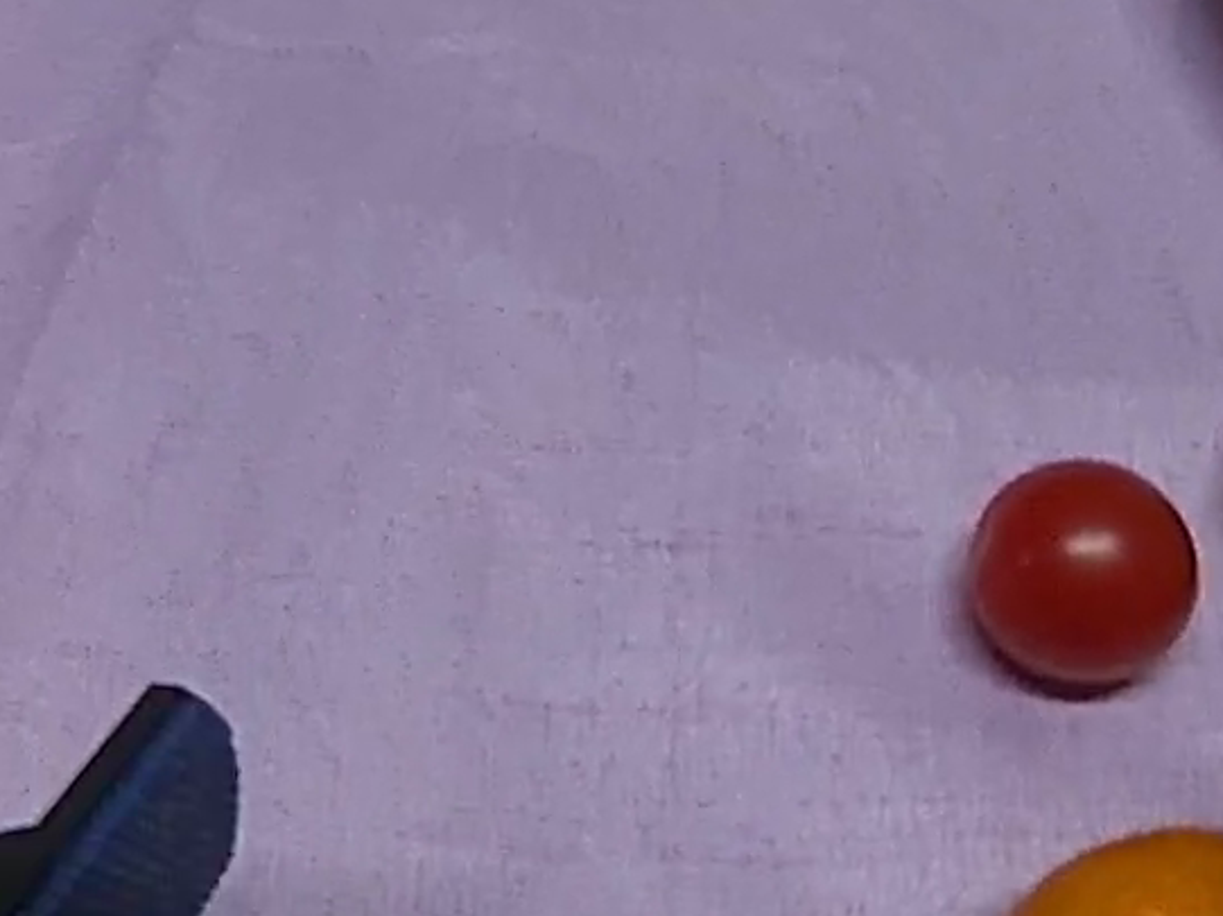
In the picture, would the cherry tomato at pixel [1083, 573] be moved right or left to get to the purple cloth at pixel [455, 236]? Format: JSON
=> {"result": "left"}
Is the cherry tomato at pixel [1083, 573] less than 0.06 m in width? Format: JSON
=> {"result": true}
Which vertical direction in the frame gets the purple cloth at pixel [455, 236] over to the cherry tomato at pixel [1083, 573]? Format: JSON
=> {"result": "down"}
